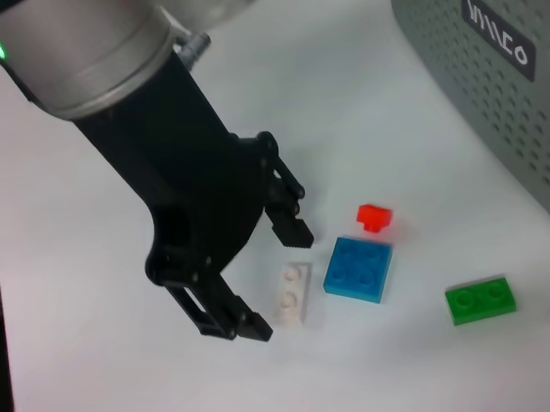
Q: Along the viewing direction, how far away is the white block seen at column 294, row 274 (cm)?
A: 33.6 centimeters
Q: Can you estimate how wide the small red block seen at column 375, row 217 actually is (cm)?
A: 1.9 centimeters
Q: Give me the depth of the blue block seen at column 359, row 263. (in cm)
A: 32.3 centimeters
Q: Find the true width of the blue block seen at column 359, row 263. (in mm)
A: 31 millimeters
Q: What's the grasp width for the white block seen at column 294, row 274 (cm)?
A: 1.7 centimeters
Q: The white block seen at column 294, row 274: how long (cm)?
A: 3.6 centimeters
